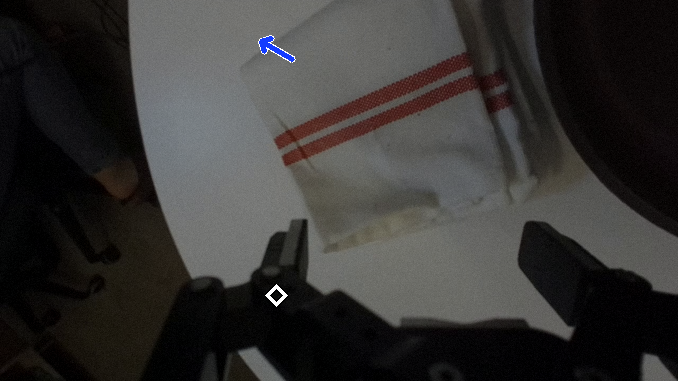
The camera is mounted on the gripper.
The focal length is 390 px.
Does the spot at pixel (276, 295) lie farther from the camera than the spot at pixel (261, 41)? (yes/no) No
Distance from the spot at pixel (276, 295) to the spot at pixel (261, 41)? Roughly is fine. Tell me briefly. Roughly 230 mm in a straight line.
